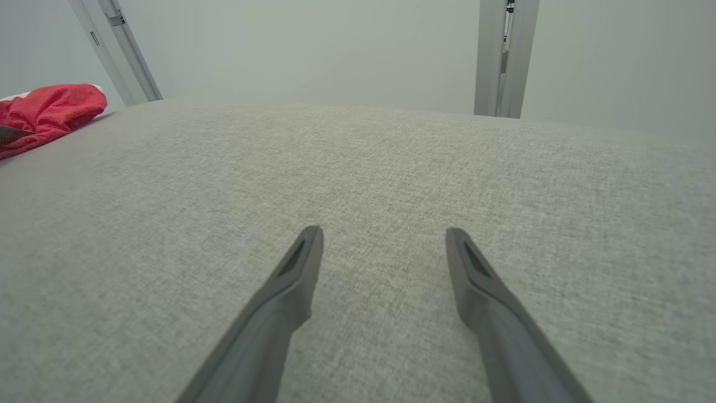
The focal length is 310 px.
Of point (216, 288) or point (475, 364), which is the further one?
point (216, 288)

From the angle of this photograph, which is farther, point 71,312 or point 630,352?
point 71,312

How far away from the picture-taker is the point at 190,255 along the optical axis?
132 mm

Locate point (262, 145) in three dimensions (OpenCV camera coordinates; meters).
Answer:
(-0.064, -0.038, 0.213)

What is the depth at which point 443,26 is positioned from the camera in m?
0.477

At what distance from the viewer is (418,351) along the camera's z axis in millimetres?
85

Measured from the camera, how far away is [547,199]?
12.7 centimetres

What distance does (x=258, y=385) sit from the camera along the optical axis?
0.061 meters

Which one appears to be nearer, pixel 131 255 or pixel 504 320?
pixel 504 320

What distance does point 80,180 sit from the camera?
214 mm

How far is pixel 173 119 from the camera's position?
29.4 centimetres

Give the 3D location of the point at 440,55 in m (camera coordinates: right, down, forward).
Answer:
(0.135, -0.238, 0.502)

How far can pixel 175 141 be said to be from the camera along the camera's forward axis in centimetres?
24.4

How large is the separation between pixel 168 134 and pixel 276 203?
16.9 cm

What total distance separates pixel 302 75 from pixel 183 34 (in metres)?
0.352

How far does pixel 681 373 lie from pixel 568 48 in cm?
47.6

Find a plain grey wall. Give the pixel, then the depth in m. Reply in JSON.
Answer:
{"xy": [316, 41], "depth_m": 0.599}

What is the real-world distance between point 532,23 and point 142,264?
1.700 ft
